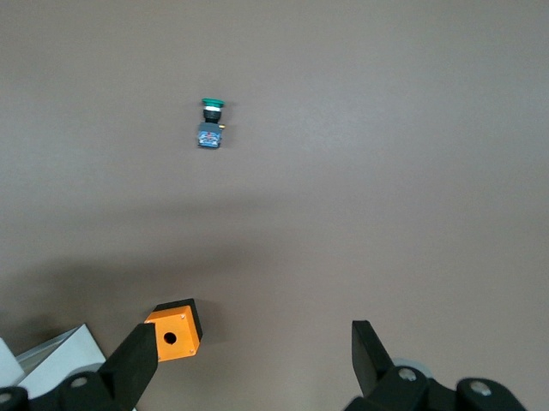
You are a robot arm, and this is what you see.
Seen from the camera, point (240,249) lies at a depth of six hundred five millimetres.
In this image, the depth of point (436,104) is roughly five hundred sixty-eight millimetres.
The distance from point (531,324) to point (496,175) is three hundred one millimetres.
The camera sees point (27,175) at a depth of five hundred eighty millimetres.
In this image, the depth of point (531,324) is roughly six hundred thirty millimetres.
The depth at point (58,114) is five hundred sixty-five millimetres.
